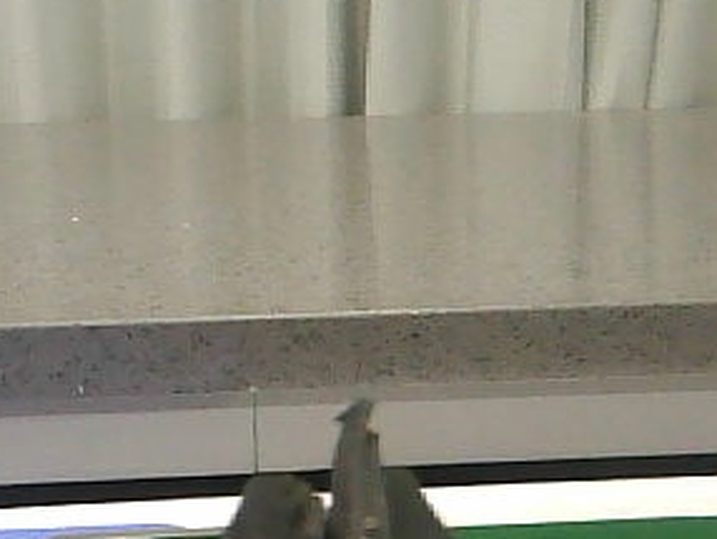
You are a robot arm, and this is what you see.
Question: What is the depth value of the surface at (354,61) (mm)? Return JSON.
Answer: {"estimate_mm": 1205}

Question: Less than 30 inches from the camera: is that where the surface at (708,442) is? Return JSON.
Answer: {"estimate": true}

